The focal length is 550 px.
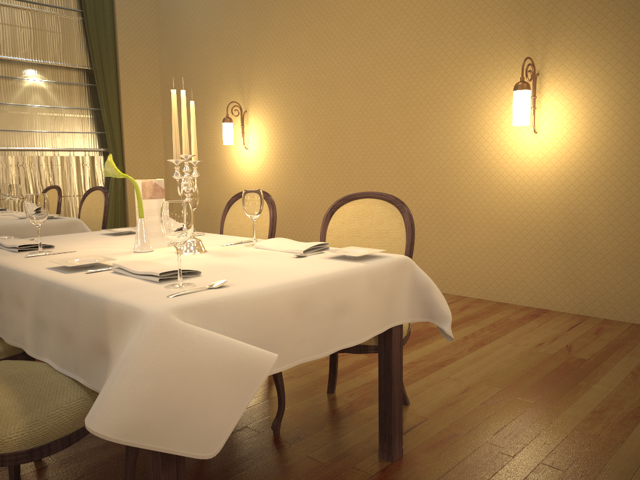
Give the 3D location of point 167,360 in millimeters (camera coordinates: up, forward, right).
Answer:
(-263, 1204, -332)

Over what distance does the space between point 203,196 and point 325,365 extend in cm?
430

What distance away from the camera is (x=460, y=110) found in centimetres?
437

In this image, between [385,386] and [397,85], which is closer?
[385,386]

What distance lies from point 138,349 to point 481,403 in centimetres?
177

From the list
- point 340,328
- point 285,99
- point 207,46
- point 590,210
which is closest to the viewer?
point 340,328

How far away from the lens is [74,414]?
143 centimetres

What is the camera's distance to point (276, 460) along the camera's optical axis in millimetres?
2034

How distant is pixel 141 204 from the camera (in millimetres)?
2114

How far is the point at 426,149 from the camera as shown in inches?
182

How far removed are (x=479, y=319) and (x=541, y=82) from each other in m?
1.73

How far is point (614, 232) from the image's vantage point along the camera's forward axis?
3.70 meters

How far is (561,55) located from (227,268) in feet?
10.3

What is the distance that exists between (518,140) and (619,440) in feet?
8.12

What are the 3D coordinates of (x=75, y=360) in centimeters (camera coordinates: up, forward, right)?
(-33, 153, -67)

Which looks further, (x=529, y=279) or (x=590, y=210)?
(x=529, y=279)

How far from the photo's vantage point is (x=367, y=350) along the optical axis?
2.02 m

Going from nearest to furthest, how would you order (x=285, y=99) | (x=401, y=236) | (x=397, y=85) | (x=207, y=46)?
1. (x=401, y=236)
2. (x=397, y=85)
3. (x=285, y=99)
4. (x=207, y=46)

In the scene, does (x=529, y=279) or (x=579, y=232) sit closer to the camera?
(x=579, y=232)

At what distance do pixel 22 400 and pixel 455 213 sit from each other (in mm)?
3649

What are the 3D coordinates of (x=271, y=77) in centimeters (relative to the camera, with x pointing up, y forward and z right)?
(169, 579, -51)

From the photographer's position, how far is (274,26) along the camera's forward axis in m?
5.68

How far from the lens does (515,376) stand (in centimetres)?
280
